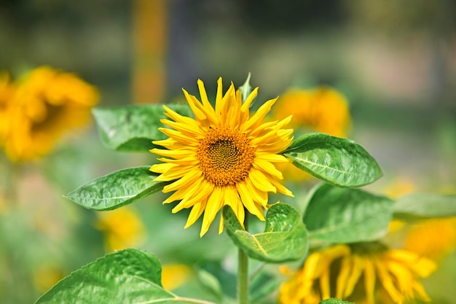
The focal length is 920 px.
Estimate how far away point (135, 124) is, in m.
0.960
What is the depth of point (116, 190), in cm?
84.5
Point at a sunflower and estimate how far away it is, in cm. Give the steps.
Pixel: (221, 157)
Endpoints: (175, 212), (275, 98)
Size in pixels = sqrt((275 - 175)^2 + (212 - 98)^2) = 152 px
Real size ≈ 14.2 cm
Distance from the camera = focal length * real size / size in pixels = 920 * 14.2 / 152 = 85.9 cm
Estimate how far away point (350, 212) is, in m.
0.985
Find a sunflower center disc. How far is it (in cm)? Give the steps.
Pixel: (225, 156)
Endpoints: (218, 127), (231, 184)
Size in pixels = sqrt((231 - 218)^2 + (184 - 127)^2) = 58 px
Real size ≈ 5.5 cm
Distance from the camera = focal length * real size / size in pixels = 920 * 5.5 / 58 = 87.2 cm
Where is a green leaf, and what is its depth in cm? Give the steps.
Pixel: (116, 189)
Endpoints: (66, 197), (164, 182)
Size in pixels = sqrt((164 - 66)^2 + (197 - 182)^2) = 99 px
Real size ≈ 9.1 cm
Distance from the camera = focal length * real size / size in pixels = 920 * 9.1 / 99 = 84.6 cm
